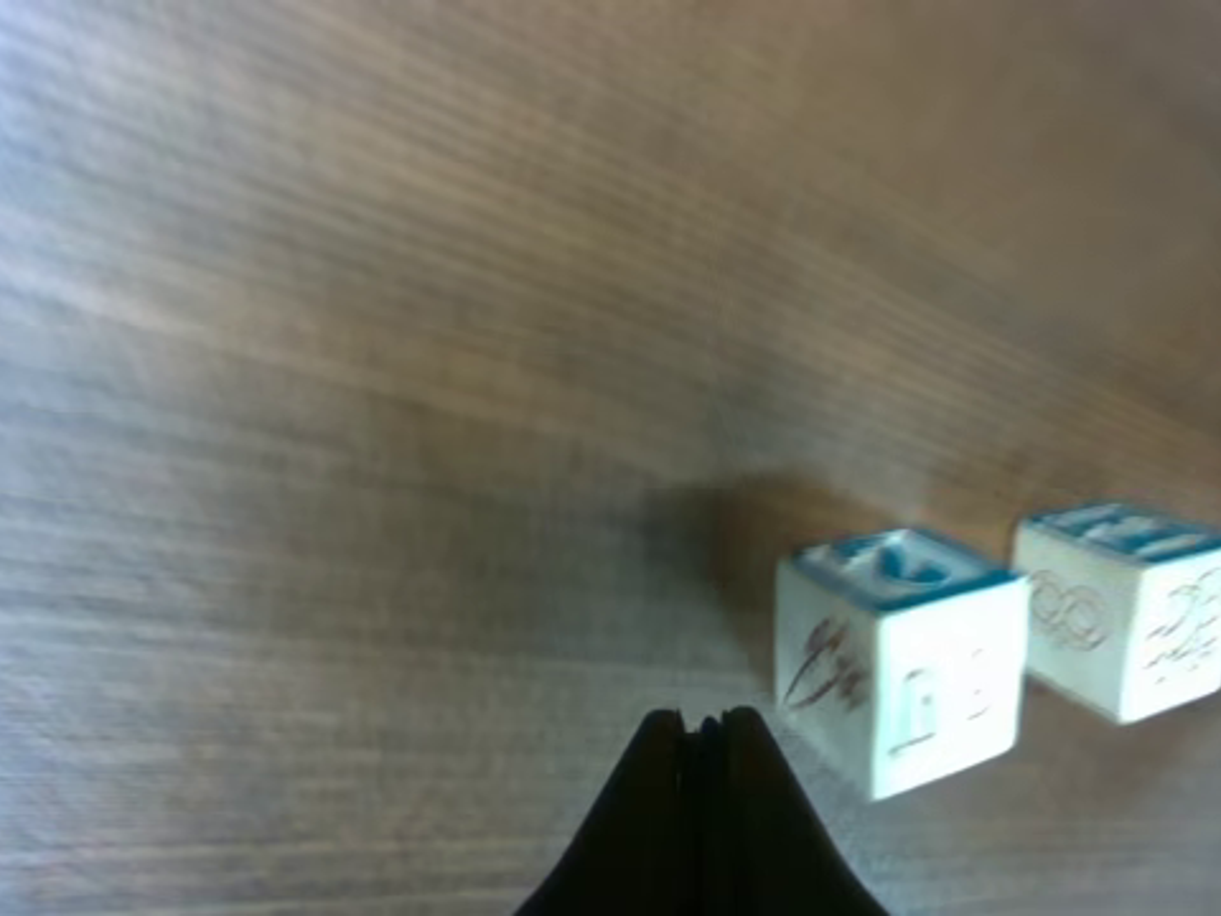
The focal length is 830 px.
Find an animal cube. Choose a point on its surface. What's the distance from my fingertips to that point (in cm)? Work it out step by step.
Where the fingertips would meet: pixel (702, 753), depth ≈ 9.5 cm
Animal cube: pixel (901, 619), depth ≈ 11.6 cm
Forward = object depth - fingertip depth = 11.6 - 9.5 = 2.1 cm
Right of the fingertips ≈ 2.8 cm
Down from the fingertips ≈ -1.1 cm
Total distance = √(forward² + right² + down²) = √(2.1² + 2.8² + (-1.1)²) = 3.7 cm
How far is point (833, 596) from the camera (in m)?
0.125
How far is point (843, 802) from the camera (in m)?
0.161
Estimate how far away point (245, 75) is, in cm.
9.4
